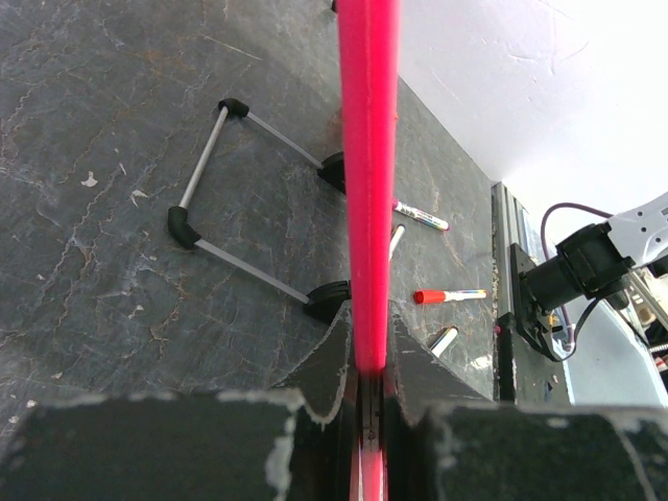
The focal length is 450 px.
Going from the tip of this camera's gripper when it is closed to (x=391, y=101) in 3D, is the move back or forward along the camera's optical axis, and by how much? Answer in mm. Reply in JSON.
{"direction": "back", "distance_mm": 95}

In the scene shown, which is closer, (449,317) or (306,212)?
(306,212)

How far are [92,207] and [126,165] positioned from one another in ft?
0.13

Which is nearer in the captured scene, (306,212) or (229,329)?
(229,329)

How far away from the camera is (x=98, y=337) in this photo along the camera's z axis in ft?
0.70

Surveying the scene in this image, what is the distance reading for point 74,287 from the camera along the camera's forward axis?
21.8 cm

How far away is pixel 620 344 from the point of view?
83.0 cm

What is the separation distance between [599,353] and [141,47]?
757 mm

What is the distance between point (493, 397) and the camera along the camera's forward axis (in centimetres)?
41.5

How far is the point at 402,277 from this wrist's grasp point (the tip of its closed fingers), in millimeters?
272

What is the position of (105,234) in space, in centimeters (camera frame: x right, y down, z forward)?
(-11.6, -0.8, 24.3)

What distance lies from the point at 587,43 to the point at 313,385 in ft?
2.63

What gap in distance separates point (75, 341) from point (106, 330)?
14 mm

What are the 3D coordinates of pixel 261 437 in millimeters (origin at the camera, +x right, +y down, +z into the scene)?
(-5, 14, 34)

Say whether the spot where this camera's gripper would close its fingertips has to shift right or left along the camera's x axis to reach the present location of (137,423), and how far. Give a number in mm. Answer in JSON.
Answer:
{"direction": "left", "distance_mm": 28}

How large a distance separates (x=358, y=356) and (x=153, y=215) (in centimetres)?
21.3

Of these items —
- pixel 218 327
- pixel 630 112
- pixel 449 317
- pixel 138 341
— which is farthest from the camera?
pixel 630 112

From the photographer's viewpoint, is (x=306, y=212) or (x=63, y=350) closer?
(x=63, y=350)

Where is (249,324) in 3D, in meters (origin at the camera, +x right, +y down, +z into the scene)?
(-0.049, 0.043, 0.273)

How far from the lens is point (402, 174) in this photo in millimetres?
542

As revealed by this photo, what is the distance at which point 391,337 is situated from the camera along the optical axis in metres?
0.10

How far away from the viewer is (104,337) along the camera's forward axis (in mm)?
215

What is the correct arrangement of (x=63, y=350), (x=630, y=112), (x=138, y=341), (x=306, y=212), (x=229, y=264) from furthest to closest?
(x=630, y=112), (x=306, y=212), (x=229, y=264), (x=138, y=341), (x=63, y=350)

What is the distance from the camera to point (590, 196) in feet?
2.69

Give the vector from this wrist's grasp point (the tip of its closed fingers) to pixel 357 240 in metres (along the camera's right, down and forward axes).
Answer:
(-0.009, -0.020, -0.081)

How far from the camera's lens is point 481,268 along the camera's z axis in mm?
560

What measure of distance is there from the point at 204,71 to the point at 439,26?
492 mm
